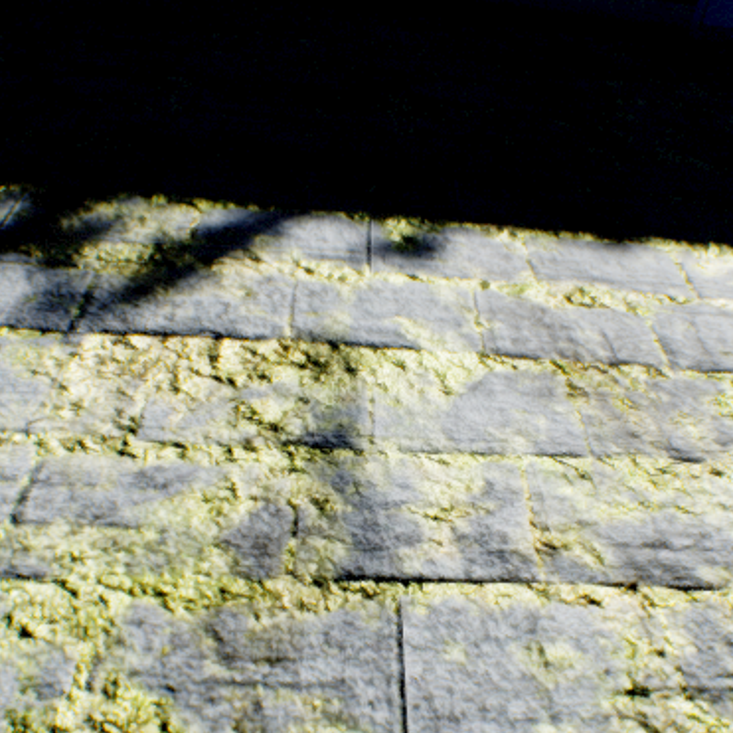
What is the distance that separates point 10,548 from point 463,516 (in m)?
0.96

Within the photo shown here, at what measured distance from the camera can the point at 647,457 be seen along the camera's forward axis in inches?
63.4

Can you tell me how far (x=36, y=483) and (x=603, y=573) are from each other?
4.20ft

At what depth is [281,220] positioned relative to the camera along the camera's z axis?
7.70ft

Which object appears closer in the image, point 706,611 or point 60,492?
point 706,611

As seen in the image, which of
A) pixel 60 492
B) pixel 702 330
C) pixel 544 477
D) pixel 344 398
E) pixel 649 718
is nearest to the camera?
pixel 649 718

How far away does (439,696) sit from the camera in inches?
43.7

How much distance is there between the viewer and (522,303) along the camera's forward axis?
209 cm

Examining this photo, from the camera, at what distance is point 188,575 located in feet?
4.17

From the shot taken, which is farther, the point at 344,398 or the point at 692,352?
the point at 692,352

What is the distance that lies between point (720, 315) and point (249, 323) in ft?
5.10

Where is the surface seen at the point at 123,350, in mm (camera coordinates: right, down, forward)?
(-651, -28, 1775)

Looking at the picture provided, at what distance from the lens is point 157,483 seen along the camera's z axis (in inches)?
56.9

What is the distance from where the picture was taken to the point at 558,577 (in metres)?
1.32

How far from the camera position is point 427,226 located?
7.88 ft

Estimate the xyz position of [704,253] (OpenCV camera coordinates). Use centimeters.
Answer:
(129, -41, 243)

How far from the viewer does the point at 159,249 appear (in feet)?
7.05

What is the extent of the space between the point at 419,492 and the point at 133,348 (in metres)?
0.89

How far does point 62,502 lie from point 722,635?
1453 millimetres

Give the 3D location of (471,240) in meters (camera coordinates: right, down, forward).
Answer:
(0.39, -0.44, 2.36)

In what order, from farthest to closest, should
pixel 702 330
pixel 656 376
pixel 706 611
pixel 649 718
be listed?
pixel 702 330, pixel 656 376, pixel 706 611, pixel 649 718

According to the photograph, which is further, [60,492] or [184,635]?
[60,492]

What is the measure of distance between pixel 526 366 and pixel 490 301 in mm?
318
